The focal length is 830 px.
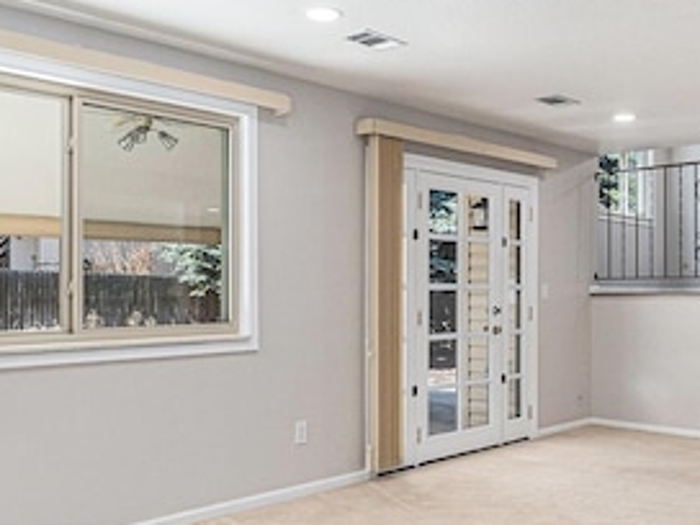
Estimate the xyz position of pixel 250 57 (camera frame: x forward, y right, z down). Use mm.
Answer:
(4647, -526, -1117)

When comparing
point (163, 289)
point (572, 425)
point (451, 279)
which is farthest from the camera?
point (572, 425)

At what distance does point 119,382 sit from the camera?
4.21 meters

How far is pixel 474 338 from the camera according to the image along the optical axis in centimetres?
618

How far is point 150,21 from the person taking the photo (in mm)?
4091

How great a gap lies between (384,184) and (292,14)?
1.71 m

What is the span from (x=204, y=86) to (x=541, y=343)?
3700 millimetres

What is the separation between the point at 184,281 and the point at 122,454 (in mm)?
975

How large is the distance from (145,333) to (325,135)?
65.6 inches

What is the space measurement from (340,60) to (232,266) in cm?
130

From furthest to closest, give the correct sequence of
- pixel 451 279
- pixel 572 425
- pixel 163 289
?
pixel 572 425 > pixel 451 279 > pixel 163 289

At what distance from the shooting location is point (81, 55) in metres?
4.04

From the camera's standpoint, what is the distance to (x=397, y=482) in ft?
17.2

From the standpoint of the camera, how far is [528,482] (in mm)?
5209

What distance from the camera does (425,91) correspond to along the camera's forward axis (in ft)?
17.5

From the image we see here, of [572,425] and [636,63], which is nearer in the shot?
[636,63]

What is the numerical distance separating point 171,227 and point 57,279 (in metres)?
0.67

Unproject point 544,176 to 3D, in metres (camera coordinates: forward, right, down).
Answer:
(6.92, 1.66, -0.73)

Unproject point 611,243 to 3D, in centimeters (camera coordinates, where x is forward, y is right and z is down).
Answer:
(923, 299, -22)

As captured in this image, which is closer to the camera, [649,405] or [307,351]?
[307,351]

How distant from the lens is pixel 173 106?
4533mm

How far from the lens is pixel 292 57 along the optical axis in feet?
15.2

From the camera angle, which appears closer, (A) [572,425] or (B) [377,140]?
(B) [377,140]
